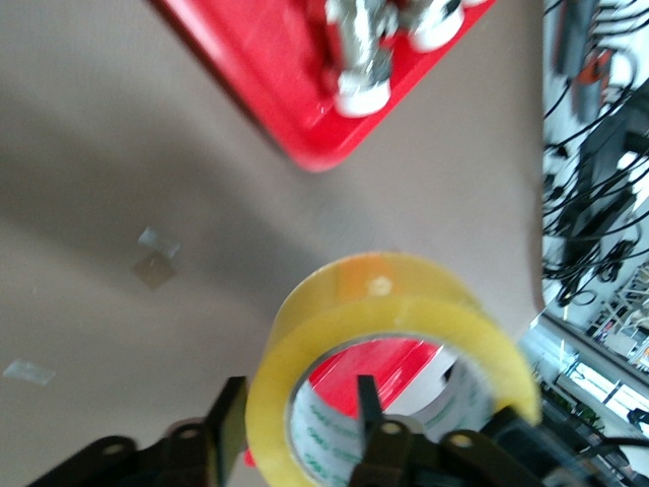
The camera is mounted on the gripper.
What lateral offset do the fingertips have to make up to be aligned with the tape located at (x=370, y=296)?
1: right 2.6 centimeters
2: left 2.6 centimeters

1: right 2.6 centimeters

Using the camera on the wrist, should the hand be nudged up or down to point right at the tape located at (x=370, y=296)?
1: up
2: down

1: up

